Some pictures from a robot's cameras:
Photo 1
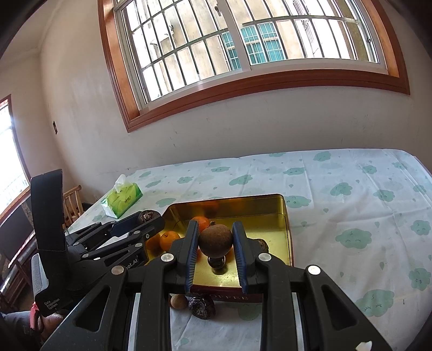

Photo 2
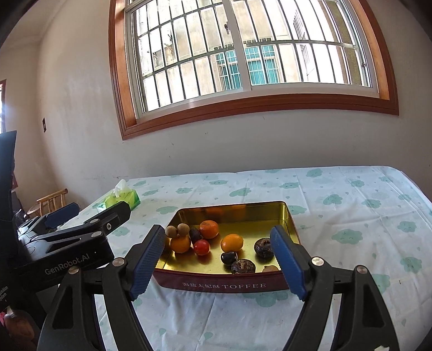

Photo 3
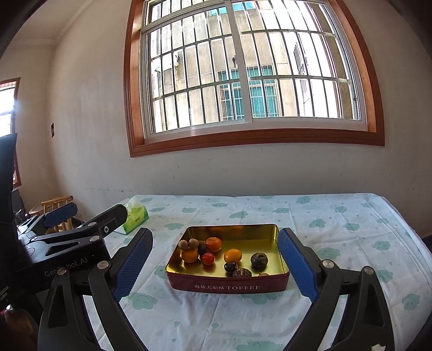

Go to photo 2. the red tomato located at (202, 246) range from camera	28.8 cm
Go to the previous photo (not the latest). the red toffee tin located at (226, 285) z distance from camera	20.0 cm
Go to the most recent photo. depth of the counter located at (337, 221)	42.0 cm
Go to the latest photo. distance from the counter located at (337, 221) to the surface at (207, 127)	79.3 cm
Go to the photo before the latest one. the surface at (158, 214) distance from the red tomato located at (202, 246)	23.2 cm
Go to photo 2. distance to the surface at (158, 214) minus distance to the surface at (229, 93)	-29.3 cm
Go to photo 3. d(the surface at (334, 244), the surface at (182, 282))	37.8 cm
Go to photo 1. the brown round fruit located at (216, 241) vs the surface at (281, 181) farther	the surface at (281, 181)
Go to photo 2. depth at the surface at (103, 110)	92.8 cm
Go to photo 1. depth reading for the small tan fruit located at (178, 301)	18.4 cm
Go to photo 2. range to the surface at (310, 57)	65.2 cm
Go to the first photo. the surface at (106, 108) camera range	90.1 cm
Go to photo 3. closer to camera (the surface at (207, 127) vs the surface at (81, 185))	the surface at (207, 127)
